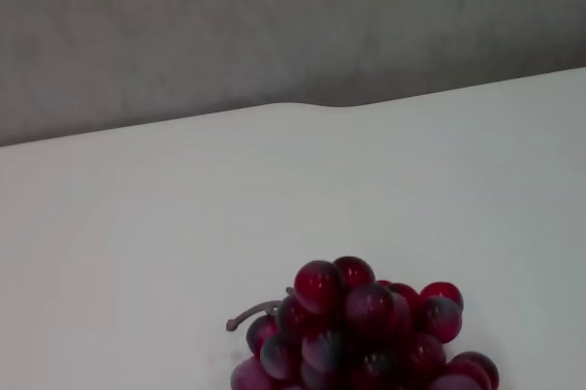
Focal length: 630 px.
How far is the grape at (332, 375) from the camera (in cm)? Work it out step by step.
Real size ~ 10.6 cm
Opposite edges: (231, 375), (498, 375)
Size in pixels = 498 - 231 = 267 px
Depth = focal length * real size / size in pixels = 630 * 10.6 / 267 = 25.0 cm
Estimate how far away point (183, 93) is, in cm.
45.8
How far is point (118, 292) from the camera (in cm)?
33.4
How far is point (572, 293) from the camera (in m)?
0.306
